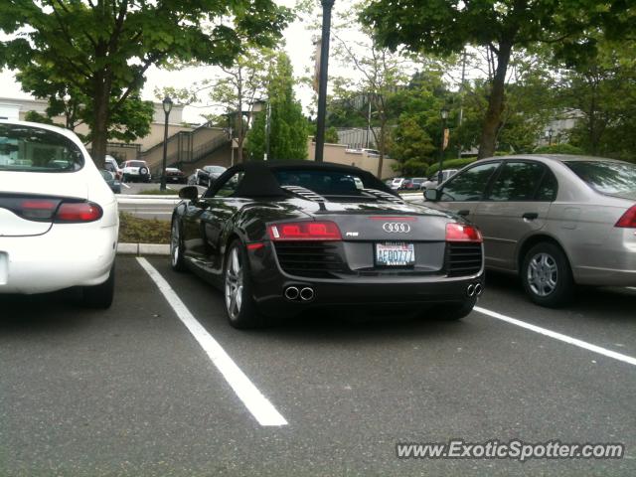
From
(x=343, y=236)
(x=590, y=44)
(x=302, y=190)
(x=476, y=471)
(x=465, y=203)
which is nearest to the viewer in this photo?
(x=476, y=471)

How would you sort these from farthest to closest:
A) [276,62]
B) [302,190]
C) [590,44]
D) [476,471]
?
[276,62]
[590,44]
[302,190]
[476,471]

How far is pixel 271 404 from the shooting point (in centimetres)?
348

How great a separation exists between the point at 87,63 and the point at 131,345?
22.0ft

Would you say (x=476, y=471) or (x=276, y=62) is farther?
(x=276, y=62)

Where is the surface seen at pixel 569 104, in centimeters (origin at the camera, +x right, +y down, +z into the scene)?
(918, -487, 2431)

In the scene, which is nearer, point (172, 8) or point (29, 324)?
point (29, 324)

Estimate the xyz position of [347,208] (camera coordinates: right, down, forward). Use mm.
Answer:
(213, -220, 4836)

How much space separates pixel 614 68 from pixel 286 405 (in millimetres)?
21633

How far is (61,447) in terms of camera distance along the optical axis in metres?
2.88

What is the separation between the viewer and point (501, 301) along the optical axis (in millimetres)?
6676

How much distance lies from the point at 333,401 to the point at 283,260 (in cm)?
129

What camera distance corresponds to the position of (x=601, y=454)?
2.99m

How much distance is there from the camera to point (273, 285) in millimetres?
4586

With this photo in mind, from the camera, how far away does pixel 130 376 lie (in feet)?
12.8

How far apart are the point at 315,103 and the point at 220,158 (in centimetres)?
2049

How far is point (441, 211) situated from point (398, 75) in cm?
3034

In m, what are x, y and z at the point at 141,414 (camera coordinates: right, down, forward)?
(-0.87, 0.87, 3.28)

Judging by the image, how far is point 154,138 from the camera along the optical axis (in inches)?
2457

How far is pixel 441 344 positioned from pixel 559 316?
1.72m

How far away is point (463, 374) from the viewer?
4.15m

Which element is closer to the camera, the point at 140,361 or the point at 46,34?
the point at 140,361

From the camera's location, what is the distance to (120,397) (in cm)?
353
